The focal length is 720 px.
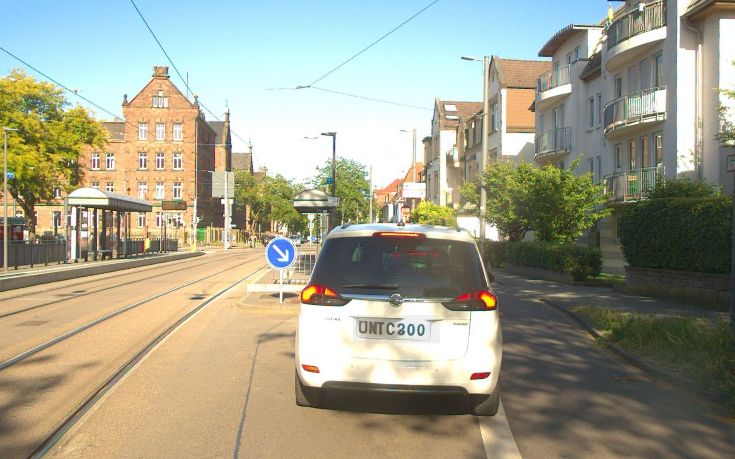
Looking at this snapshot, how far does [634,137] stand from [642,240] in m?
11.4

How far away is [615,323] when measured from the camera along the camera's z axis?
11000 mm

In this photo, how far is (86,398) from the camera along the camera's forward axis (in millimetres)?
6815

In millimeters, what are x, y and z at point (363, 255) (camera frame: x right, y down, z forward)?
(-36, 203, 5934)

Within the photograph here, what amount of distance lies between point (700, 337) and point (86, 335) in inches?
340

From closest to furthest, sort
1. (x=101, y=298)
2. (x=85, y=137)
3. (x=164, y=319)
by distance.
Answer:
1. (x=164, y=319)
2. (x=101, y=298)
3. (x=85, y=137)

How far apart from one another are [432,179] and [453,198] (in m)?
5.09

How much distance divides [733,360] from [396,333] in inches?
167

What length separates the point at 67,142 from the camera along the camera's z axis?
55.9m

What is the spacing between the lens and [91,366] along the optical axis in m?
8.47

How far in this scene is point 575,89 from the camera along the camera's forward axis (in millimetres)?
35092

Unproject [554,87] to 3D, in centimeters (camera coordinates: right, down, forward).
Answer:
(939, -681, 3635)

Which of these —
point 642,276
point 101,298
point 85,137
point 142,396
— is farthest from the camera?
point 85,137

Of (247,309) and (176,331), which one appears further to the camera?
(247,309)

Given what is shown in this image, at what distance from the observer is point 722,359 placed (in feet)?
25.6

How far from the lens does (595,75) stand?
33.2 metres

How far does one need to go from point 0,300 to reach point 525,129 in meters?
39.0

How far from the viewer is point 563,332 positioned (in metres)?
12.5

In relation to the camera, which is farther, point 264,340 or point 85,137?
point 85,137

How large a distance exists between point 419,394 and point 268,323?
620cm

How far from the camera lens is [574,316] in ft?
49.2

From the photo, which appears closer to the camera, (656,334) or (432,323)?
(432,323)

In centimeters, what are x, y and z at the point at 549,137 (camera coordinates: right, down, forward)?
(973, -471, 3873)
